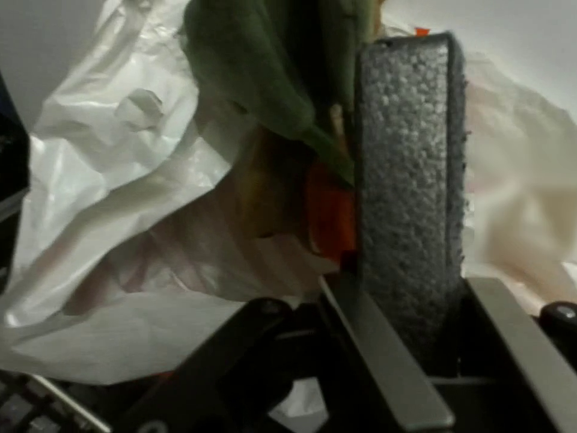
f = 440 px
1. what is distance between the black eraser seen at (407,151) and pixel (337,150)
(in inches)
3.9 in
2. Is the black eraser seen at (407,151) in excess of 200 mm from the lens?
No
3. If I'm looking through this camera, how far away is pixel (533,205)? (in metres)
0.259 m
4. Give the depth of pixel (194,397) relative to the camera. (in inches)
3.3 in
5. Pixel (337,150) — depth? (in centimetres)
21.1 cm
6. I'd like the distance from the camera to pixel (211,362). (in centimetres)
9.5 cm
